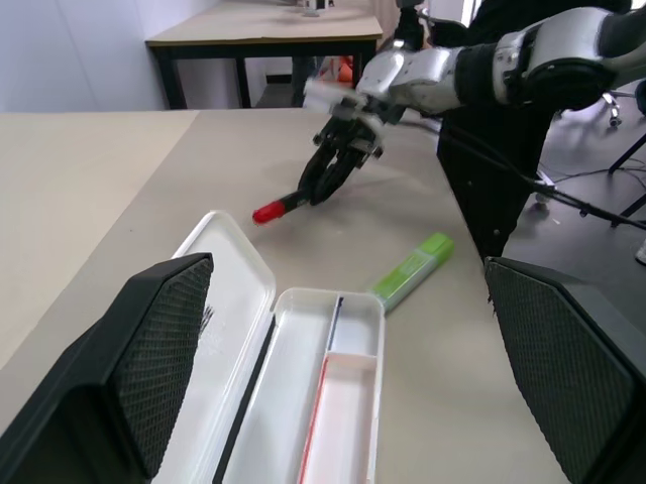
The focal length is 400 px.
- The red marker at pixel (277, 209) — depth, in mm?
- I'd say 404 mm.
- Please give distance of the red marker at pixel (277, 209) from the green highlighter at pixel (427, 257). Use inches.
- About 6.1 in apart.
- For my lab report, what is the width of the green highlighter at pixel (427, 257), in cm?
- I'd say 2.3 cm.
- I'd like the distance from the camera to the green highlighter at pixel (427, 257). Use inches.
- The depth is 14.1 in.
